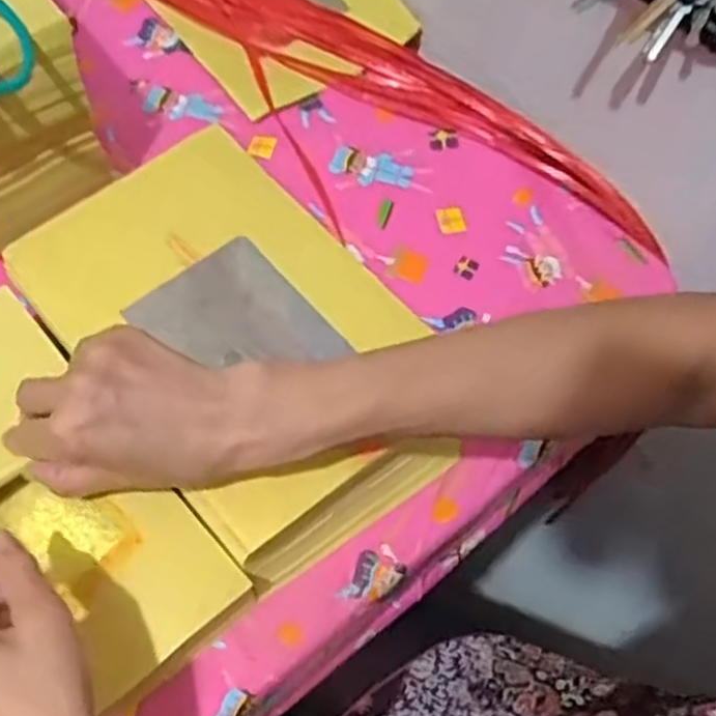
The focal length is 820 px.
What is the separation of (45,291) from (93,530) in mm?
145

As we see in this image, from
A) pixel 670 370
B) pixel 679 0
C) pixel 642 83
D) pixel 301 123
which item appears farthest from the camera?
pixel 301 123

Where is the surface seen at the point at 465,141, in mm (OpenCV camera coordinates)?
(74, -153, 647)

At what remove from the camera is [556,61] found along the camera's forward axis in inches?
25.07

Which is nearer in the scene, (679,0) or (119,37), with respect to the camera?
(679,0)

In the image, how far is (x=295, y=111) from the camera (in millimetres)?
644

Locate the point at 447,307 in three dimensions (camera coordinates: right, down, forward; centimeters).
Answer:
(5.7, -3.1, 58.1)

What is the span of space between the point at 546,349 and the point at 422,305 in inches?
7.72

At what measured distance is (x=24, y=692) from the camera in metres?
0.301

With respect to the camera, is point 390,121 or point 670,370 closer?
point 670,370

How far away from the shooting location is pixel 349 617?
458 mm

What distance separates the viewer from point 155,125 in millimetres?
633

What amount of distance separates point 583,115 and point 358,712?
470mm

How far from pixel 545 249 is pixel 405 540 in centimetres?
23.7

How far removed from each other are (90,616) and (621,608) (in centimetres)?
71.3

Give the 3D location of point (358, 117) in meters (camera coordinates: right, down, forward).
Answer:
(-0.004, -0.175, 0.653)

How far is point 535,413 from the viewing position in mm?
397

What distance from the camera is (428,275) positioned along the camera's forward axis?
0.591 m

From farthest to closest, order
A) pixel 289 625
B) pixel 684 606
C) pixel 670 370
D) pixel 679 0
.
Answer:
pixel 684 606, pixel 679 0, pixel 289 625, pixel 670 370

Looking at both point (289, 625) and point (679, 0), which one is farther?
point (679, 0)

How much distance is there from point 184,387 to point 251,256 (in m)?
0.136

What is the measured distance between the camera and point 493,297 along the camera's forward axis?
0.589 m

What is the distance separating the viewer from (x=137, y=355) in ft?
1.226
